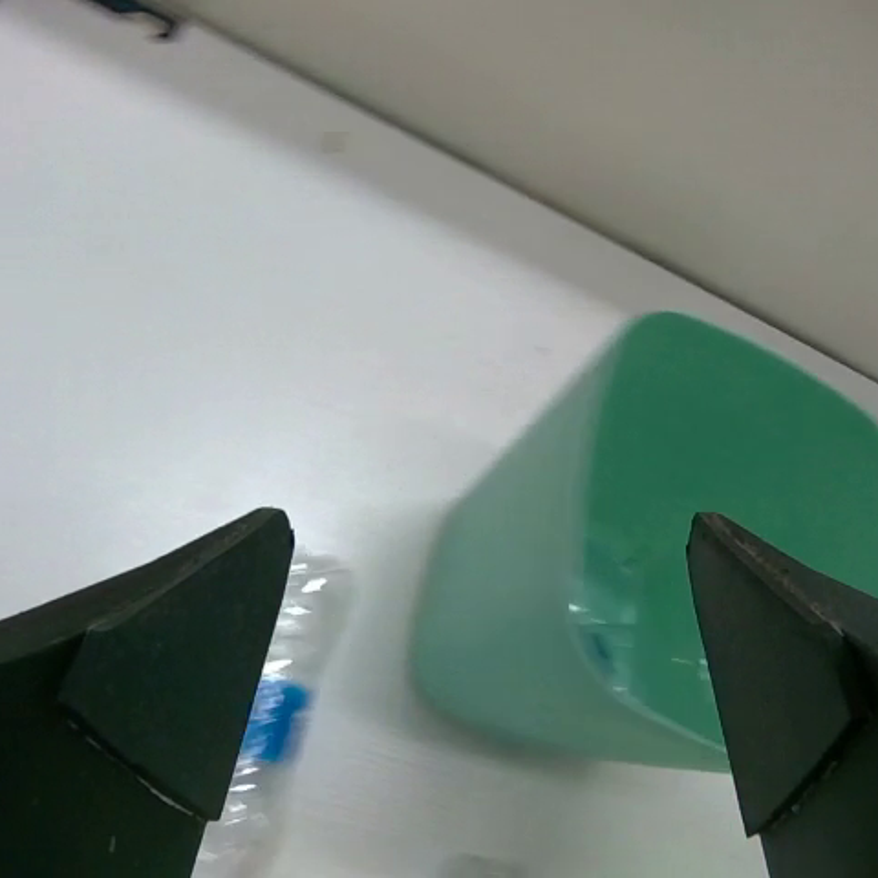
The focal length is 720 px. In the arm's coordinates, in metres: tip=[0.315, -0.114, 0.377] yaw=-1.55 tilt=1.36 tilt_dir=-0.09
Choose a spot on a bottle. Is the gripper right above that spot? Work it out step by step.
Bottle: pixel (238, 845)
Going straight down, the gripper lands at: (233, 697)
Gap right in the picture ≈ 0.015 m
Gap up in the picture ≈ -0.082 m
Picture right, in the arm's axes = (cos(yaw), sin(yaw)) = (cos(-1.55), sin(-1.55)) = (0.021, -1.000)
Picture up, in the arm's axes = (-sin(yaw), cos(yaw)) = (1.000, 0.021)
Move = gap right × picture right + gap up × picture up = 0.015 × (0.021, -1.000) + (-0.082) × (1.000, 0.021) = (-0.082, -0.017) m
New position = tip + move = (0.315, -0.114) + (-0.082, -0.017) = (0.233, -0.131) m
Distance to move = √((-0.082)² + (-0.017)²) = 0.084 m
Lined up (within 0.02 m)? 0.084 ≥ 0.02, so no
